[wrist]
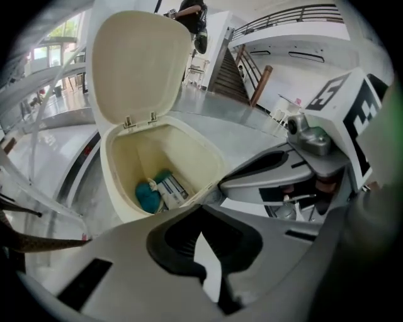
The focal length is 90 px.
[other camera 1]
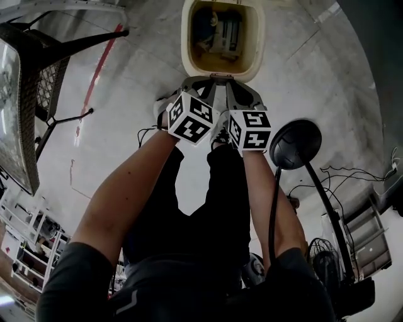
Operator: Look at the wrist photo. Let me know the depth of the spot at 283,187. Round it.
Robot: 6 cm
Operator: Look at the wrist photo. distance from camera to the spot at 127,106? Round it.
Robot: 17 cm
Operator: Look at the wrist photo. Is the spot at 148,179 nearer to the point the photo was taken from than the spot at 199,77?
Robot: yes
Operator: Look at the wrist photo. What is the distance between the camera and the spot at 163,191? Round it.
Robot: 36 cm
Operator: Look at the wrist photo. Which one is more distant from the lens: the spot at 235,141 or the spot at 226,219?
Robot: the spot at 235,141
